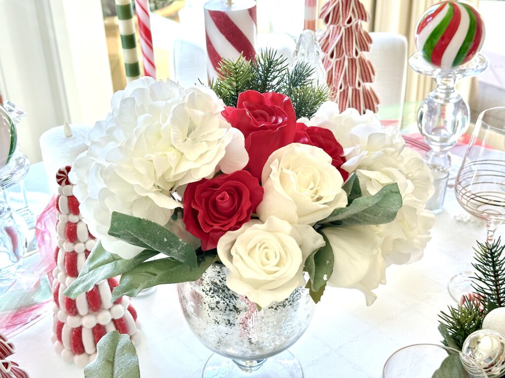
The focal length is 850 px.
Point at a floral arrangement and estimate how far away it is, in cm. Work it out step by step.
Pixel: (246, 193)
Edge pixels: (72, 180), (430, 213)
Size in the image = sqrt((430 - 72)^2 + (213 - 180)^2) = 360 px
Actual size: about 32.2 cm
Distance from the camera = focal length * actual size / size in the image = 850 * 32.2 / 360 = 76.0 cm
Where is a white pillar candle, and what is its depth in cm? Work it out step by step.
Pixel: (62, 148)
Edge pixels: (47, 181), (77, 124)
Size in the image = sqrt((77 - 47)^2 + (181 - 124)^2) = 64 px
Actual size: about 8.1 cm
Distance from the camera = focal length * actual size / size in the image = 850 * 8.1 / 64 = 107.6 cm
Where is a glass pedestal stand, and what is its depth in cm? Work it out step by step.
Pixel: (443, 117)
Edge pixels: (434, 211), (448, 69)
Size in the image = sqrt((448 - 434)^2 + (211 - 69)^2) = 143 px
Actual size: about 20.8 cm
Distance from the camera = focal length * actual size / size in the image = 850 * 20.8 / 143 = 123.6 cm
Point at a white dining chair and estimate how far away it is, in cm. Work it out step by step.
Pixel: (378, 57)
Edge pixels: (174, 57), (405, 67)
Size in the image = sqrt((405 - 174)^2 + (67 - 57)^2) = 231 px
Actual size: about 45.0 cm
Distance from the camera = focal length * actual size / size in the image = 850 * 45.0 / 231 = 165.6 cm
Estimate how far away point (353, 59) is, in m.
1.439
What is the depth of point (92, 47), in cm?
211.5
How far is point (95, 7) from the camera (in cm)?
206.6
